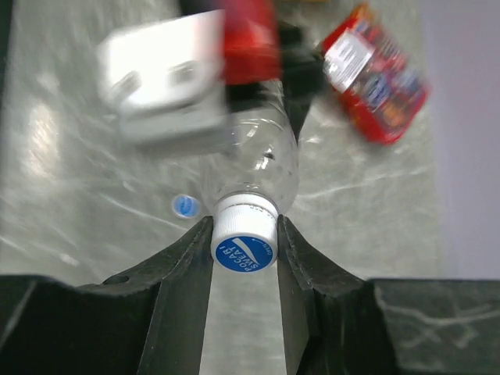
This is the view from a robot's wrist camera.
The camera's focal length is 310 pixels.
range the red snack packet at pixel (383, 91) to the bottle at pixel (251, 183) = 17.5 inches
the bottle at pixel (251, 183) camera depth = 5.8 inches
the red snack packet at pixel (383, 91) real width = 7.9 inches
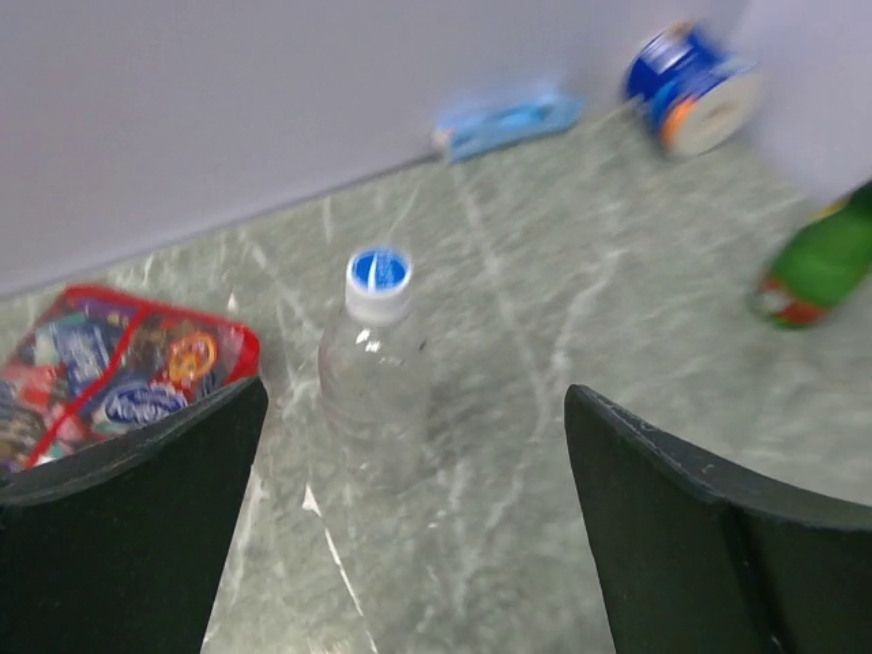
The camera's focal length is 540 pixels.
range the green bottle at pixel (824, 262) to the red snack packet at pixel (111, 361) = 21.8 inches
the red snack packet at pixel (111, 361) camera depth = 15.2 inches
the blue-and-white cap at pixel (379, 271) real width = 1.1 inches
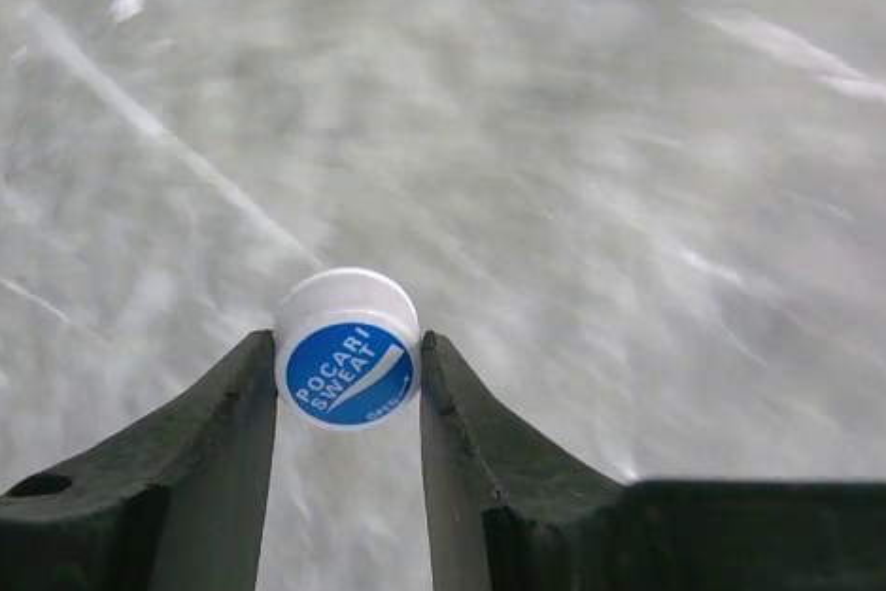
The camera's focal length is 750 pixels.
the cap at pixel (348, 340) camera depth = 5.3 inches
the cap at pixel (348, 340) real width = 1.0 inches
